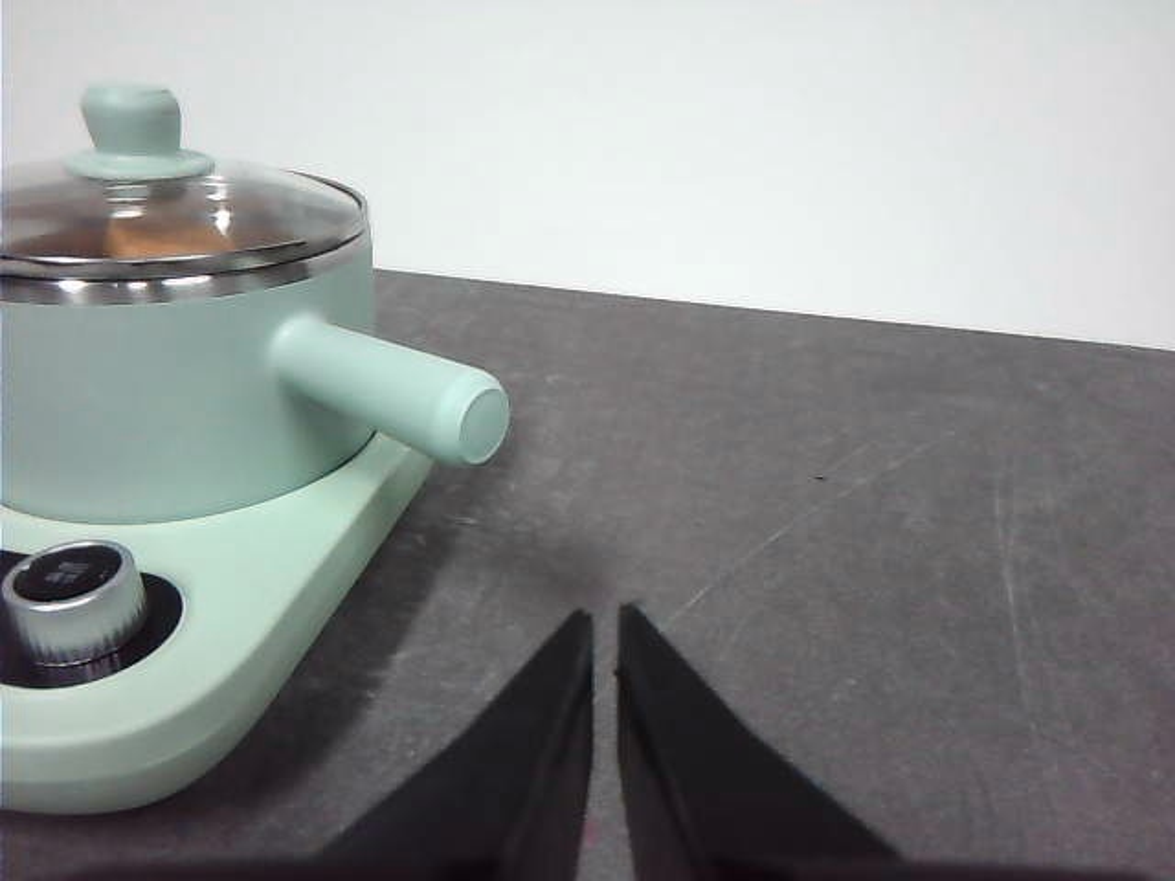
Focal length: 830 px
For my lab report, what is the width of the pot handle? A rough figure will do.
Roughly 3 centimeters
